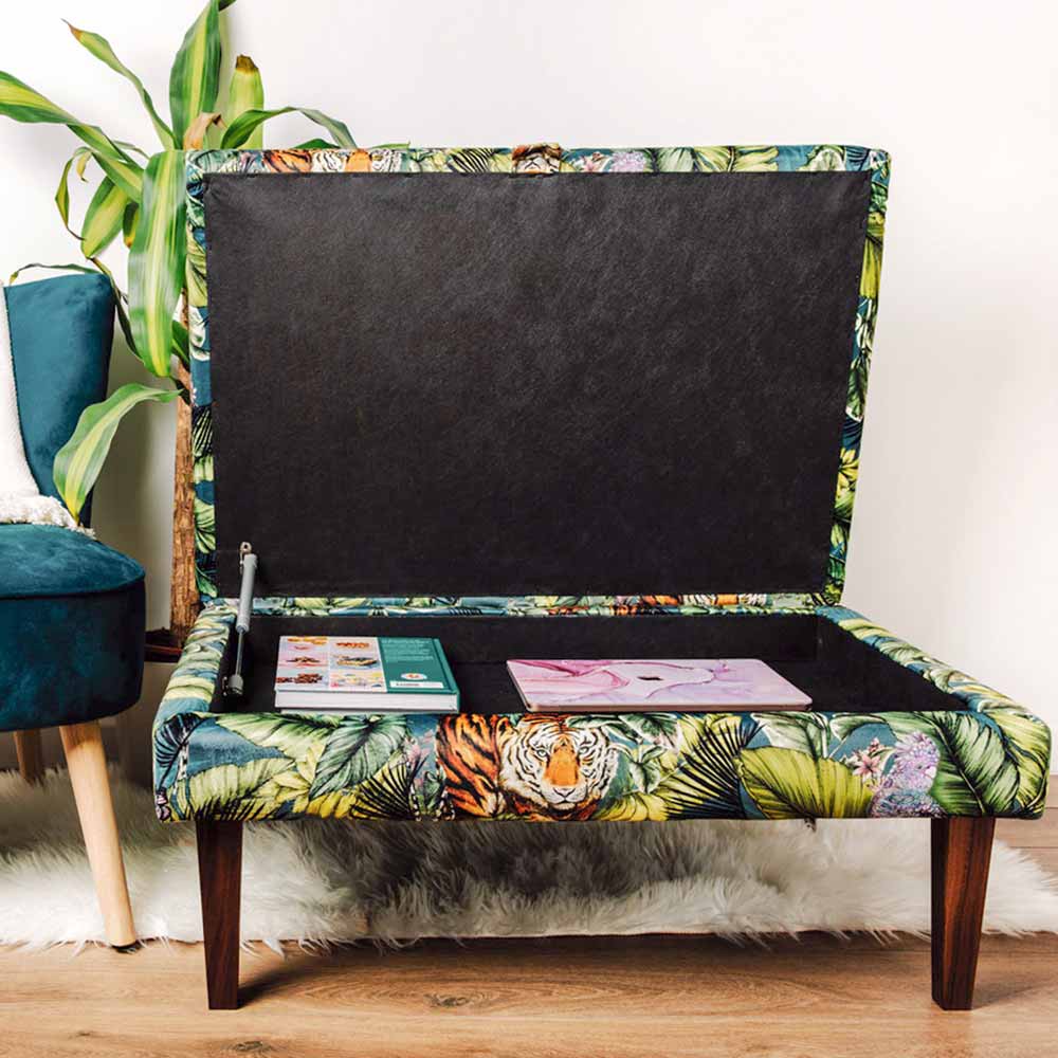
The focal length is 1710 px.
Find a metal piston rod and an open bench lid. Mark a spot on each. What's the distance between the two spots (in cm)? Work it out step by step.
Metal piston rod: at (242, 616), depth ≈ 210.8 cm
Open bench lid: at (531, 368), depth ≈ 222.9 cm
Gap in the image plane ≈ 47.7 cm
Depth gap = 222.9 - 210.8 = 12.1 cm
Straight-line distance = √(gap in the image plane² + depth gap²) = √(47.7² + 12.1²) = 49.2 cm
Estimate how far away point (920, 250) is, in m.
2.889
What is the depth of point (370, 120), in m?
2.814
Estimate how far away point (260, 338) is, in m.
2.173
